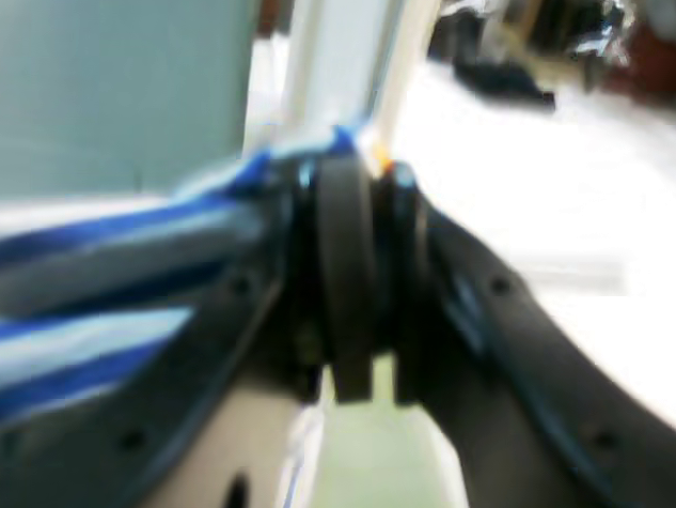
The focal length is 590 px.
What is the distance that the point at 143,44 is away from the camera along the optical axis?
1.769ft

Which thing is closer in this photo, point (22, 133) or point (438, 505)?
point (438, 505)

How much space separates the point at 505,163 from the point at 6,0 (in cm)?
82.7

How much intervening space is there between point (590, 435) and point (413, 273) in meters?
0.041

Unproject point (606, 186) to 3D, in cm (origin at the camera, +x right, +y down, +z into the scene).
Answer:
(51.2, -12.9, 108.2)

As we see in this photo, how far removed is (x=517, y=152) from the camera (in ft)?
3.761

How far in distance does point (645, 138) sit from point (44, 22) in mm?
1312

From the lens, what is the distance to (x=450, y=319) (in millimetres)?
83

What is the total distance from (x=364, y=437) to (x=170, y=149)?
1.132 ft

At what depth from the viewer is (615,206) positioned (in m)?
1.013

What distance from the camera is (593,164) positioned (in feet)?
3.836

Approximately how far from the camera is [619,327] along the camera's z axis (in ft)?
2.306

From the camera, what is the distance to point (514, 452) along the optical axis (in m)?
0.068

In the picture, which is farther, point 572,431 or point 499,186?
point 499,186

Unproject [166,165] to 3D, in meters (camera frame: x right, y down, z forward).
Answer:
(-0.177, -0.093, 0.620)

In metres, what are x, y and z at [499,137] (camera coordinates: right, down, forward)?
(0.339, -0.244, 1.197)

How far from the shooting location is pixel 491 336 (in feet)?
0.237

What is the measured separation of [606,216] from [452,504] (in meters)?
0.700

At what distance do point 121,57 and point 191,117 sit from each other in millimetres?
82

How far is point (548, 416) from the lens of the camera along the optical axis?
6.0 cm

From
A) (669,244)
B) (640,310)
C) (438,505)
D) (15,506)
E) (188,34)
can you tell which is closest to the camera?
(15,506)

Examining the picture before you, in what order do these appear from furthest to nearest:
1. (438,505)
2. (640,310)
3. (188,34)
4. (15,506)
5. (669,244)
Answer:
(669,244) > (640,310) > (188,34) > (438,505) > (15,506)
